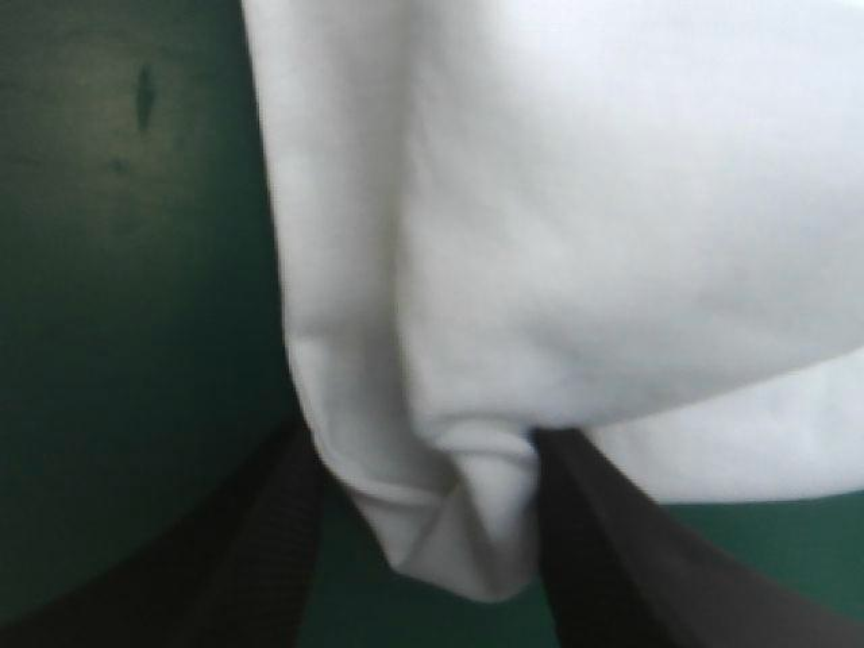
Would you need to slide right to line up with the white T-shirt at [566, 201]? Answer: yes
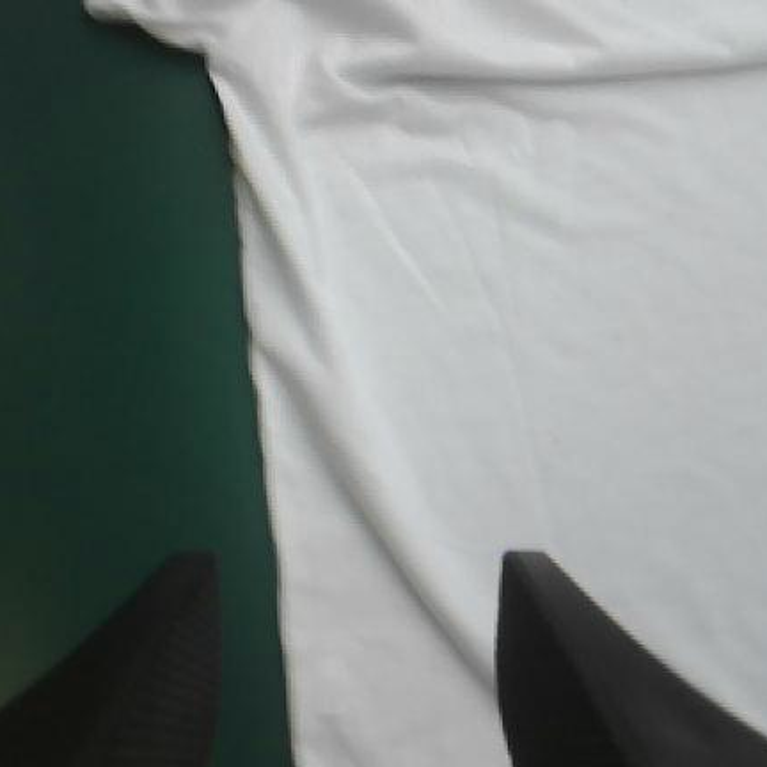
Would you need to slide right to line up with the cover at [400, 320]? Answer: yes
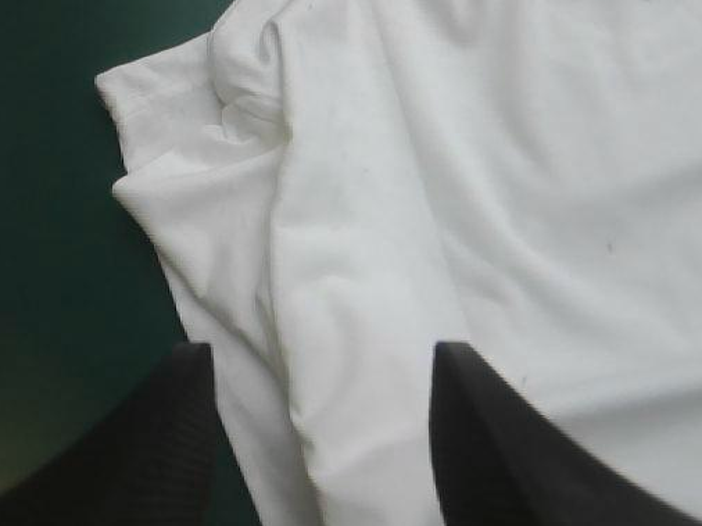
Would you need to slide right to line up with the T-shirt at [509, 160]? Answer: yes
